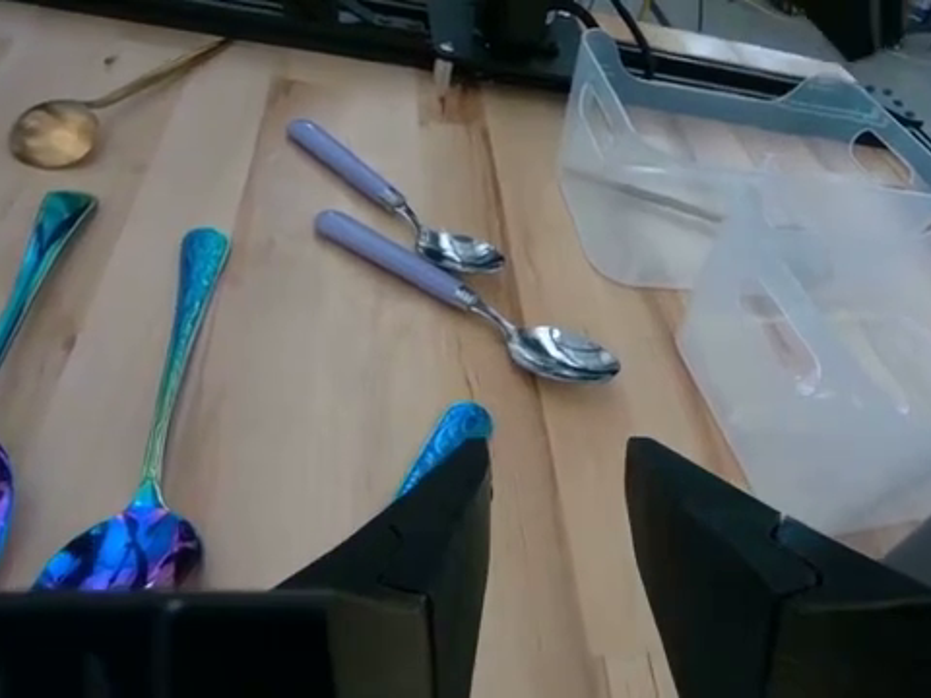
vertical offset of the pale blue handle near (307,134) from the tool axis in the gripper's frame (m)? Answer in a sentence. The gripper's vertical error to the pale blue handle near (307,134), expressed in its own frame, is 0.046 m up.
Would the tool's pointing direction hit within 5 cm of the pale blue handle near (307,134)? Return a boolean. false
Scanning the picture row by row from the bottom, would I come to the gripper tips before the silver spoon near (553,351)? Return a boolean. True.
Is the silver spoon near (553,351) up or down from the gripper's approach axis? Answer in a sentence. In the gripper frame, pointing straight at the silver spoon near (553,351) requires the gripper to move down.
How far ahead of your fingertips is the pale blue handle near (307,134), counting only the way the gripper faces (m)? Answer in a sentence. Moving straight along its axis, the tool tip reaches the level of the pale blue handle near (307,134) after 0.270 m.
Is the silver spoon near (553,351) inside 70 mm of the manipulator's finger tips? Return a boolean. false
